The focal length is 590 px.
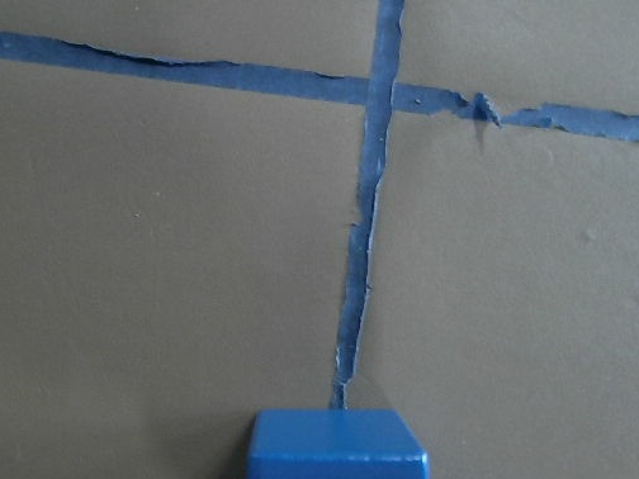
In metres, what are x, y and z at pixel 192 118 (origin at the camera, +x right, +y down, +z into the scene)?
(-0.046, -0.044, 0.211)

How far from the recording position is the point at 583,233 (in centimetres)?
21.9

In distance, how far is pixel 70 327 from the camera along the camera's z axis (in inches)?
8.09

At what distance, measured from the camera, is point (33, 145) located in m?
0.207

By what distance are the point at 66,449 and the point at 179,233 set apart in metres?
0.086

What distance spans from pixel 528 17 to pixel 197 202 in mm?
139

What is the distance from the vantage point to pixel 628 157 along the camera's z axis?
0.221 m

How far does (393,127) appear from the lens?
216 millimetres

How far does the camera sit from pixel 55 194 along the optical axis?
0.207 m

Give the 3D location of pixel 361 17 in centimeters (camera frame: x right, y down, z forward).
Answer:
(1.5, -8.1, 21.6)

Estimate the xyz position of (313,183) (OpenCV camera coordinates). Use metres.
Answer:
(-0.002, -0.020, 0.213)

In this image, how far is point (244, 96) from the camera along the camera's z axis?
0.213 meters

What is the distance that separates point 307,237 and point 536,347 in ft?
0.302

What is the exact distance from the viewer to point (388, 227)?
214 mm

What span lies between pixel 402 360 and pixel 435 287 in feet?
0.095

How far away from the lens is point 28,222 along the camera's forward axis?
0.674 ft

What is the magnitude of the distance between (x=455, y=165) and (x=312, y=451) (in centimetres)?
11.4

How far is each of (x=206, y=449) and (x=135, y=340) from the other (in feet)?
0.152
